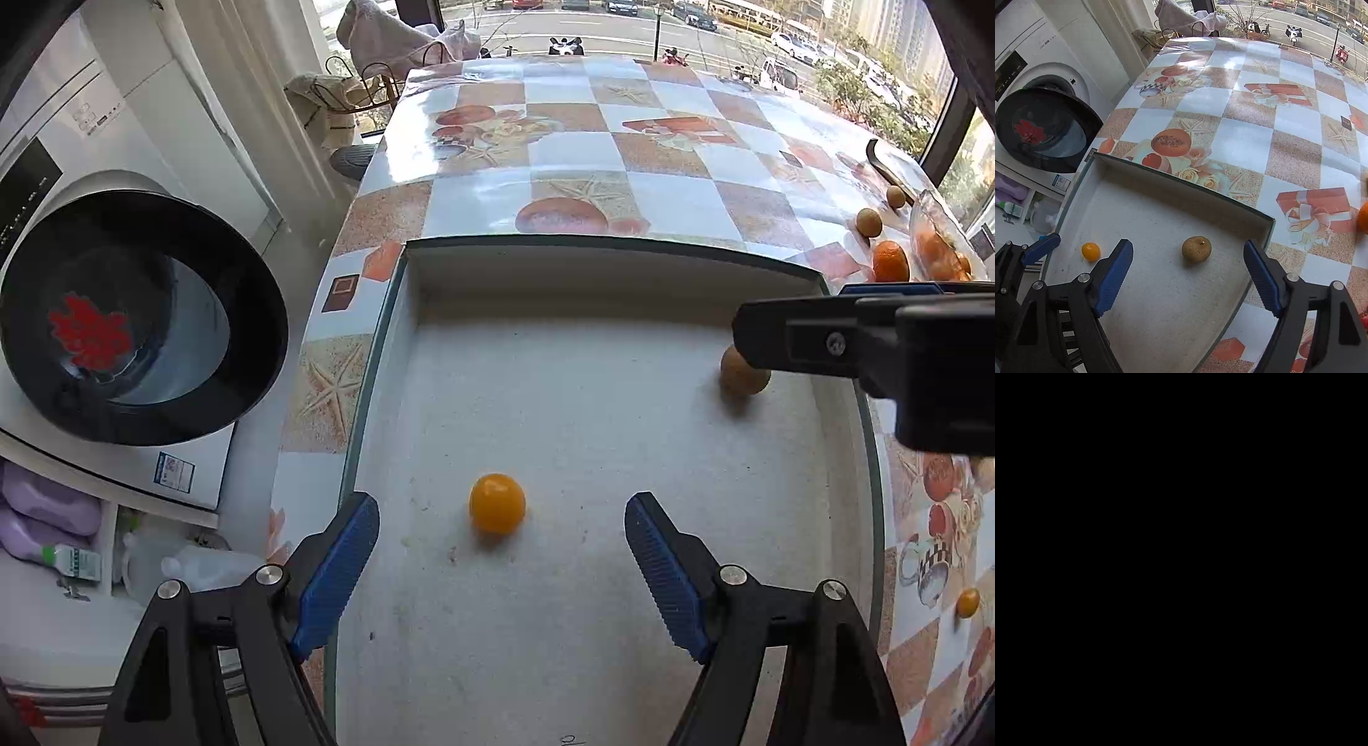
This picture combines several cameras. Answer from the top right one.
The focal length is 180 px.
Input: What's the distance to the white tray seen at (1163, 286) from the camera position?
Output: Depth: 0.150 m.
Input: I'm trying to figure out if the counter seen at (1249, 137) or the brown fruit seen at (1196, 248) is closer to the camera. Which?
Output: That would be the brown fruit.
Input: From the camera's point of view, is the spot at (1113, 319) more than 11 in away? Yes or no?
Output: No.
